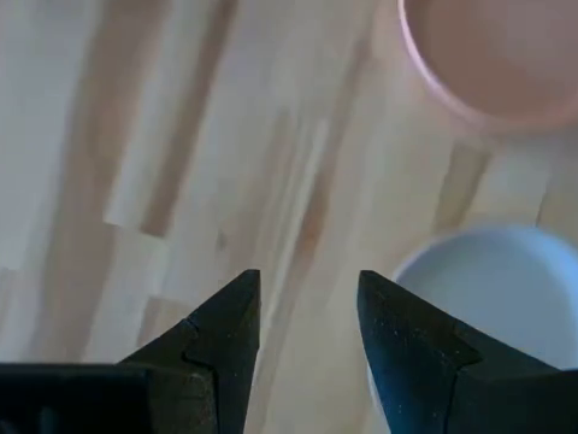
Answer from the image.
Q1. So how far is the off-white plate at (x=494, y=300) from the spot at pixel (x=509, y=205), in cm? A rough figure will do. Leave out the unit.
A1. 7

Q2. So how far is the spot at pixel (x=470, y=199) from the spot at pixel (x=505, y=92), in cm? A rough figure will do. Leave out the unit.
A2. 9

Q3. So how far is the spot at pixel (x=546, y=206) from the spot at pixel (x=402, y=340), in cm? A rough figure will do. Leave out the unit.
A3. 29

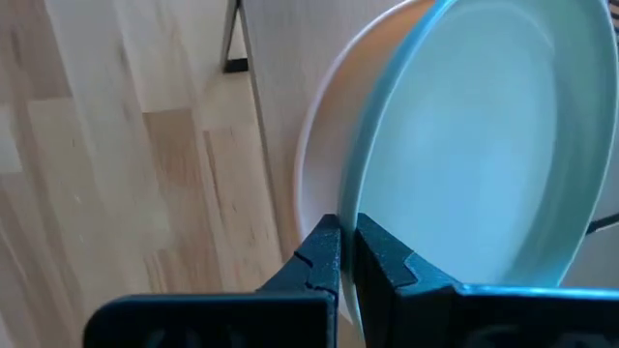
Q4. So how far is the spot at pixel (x=44, y=119) from the spot at pixel (x=118, y=43), in cm? A rough figure will do. Leave out the unit.
A4. 8

Q5. So how far is the spot at pixel (x=132, y=314) from the spot at pixel (x=66, y=93), in cm? A rough figure will do. Leave out the unit.
A5. 28

Q6. So how far is the spot at pixel (x=89, y=299) from the spot at pixel (x=362, y=246), in cm? A rough figure will do. Leave out the unit.
A6. 29

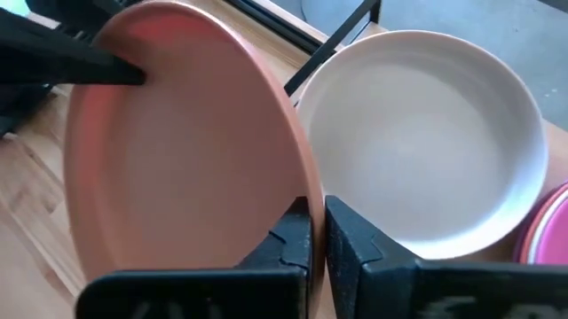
Q7. So how far is the spot at pixel (x=325, y=182) from the off-white plate at (x=426, y=133), in cm? A rough figure will do. Leave out the unit.
A7. 10

Q8. So how far is the spot at pixel (x=417, y=65) from the spot at pixel (x=114, y=64), in cm? A rough figure will do. Leave out the unit.
A8. 24

Q9. So how far is the spot at pixel (x=35, y=72) from the spot at pixel (x=516, y=216), in cm? A rough figure will do. Leave out the unit.
A9. 29

